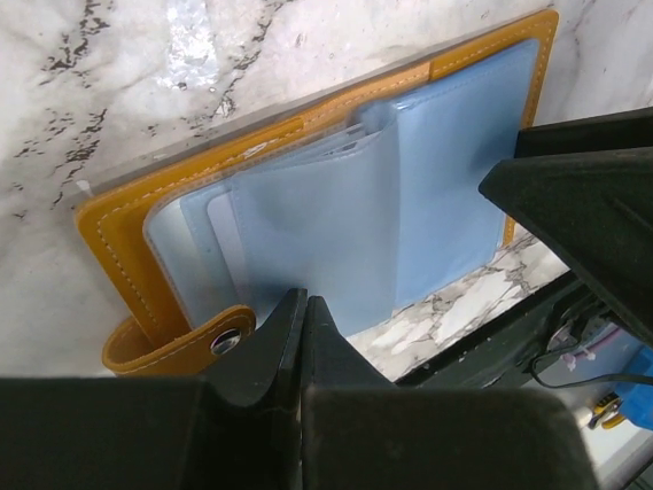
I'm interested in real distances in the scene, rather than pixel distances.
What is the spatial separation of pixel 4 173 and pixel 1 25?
2.8 centimetres

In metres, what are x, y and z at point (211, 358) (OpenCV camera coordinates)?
(-0.032, 0.032, 0.124)

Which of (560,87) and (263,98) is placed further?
(560,87)

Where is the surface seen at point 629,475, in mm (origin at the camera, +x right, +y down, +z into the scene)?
(1436, 1093, 2110)

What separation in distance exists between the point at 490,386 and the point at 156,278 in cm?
31.1

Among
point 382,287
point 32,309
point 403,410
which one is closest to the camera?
point 403,410

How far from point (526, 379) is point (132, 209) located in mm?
401

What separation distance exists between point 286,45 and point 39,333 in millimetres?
94

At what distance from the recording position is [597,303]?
369mm

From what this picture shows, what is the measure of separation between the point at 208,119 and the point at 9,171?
0.138ft

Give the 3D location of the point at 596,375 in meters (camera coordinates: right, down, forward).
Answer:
(0.363, 0.176, 0.600)

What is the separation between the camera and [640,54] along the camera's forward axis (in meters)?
0.199

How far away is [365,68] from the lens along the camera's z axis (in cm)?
12.2

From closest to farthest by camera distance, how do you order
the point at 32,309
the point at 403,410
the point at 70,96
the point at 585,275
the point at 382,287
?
1. the point at 403,410
2. the point at 70,96
3. the point at 32,309
4. the point at 585,275
5. the point at 382,287

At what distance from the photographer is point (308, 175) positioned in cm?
12.1

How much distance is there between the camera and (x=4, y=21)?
0.247ft

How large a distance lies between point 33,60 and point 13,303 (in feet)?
0.187

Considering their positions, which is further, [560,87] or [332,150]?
[560,87]

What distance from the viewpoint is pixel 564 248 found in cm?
14.1

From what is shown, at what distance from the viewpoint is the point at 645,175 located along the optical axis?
0.121m

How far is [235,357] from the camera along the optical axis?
0.089 metres

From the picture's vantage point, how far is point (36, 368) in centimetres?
11.8
